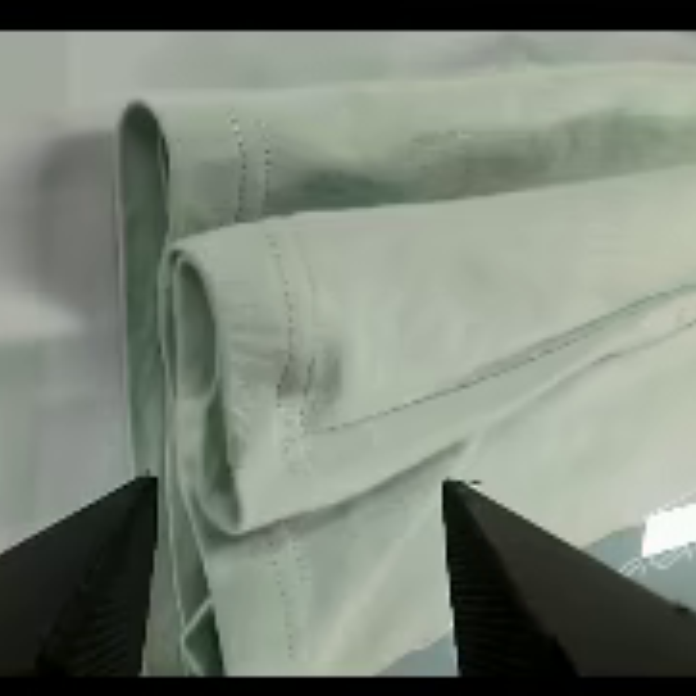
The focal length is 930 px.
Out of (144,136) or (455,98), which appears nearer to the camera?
(144,136)

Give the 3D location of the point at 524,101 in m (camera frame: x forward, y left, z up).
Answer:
(0.247, -0.047, 0.065)

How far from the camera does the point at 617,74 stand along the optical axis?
0.891 feet

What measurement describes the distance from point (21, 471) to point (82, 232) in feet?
0.163

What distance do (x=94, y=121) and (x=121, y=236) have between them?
2.3cm

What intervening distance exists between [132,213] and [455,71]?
0.097 m

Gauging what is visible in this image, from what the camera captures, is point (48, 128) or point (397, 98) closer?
point (48, 128)

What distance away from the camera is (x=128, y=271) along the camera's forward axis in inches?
7.38

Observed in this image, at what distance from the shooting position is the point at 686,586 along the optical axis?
1.289ft

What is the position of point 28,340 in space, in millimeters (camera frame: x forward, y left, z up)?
(178, 62, 2)

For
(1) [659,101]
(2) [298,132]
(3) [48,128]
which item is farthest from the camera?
(1) [659,101]

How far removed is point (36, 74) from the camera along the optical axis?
0.550 ft

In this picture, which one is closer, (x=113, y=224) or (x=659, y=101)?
(x=113, y=224)

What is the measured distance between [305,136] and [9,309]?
74 mm

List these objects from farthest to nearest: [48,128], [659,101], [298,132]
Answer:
[659,101] → [298,132] → [48,128]

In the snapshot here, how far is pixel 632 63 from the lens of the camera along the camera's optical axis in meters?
0.278

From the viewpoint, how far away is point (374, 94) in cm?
21.7

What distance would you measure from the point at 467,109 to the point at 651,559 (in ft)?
0.707

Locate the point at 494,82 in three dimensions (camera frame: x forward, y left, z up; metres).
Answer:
(0.241, -0.038, 0.068)

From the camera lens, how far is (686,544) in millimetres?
384

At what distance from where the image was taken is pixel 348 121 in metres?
0.212

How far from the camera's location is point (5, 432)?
18.0 centimetres

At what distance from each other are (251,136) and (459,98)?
0.064 metres
